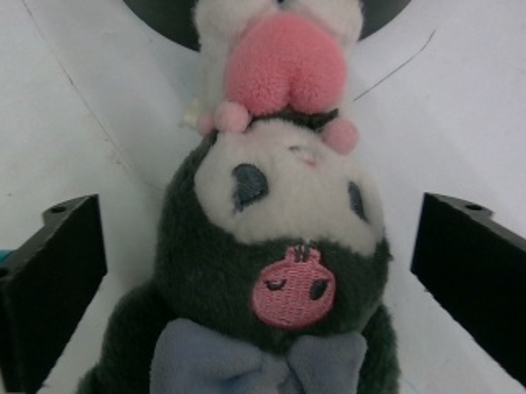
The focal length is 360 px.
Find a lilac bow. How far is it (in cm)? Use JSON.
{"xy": [206, 363], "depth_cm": 7.4}
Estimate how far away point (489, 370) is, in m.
0.114
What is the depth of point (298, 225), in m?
0.075
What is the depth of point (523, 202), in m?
0.125
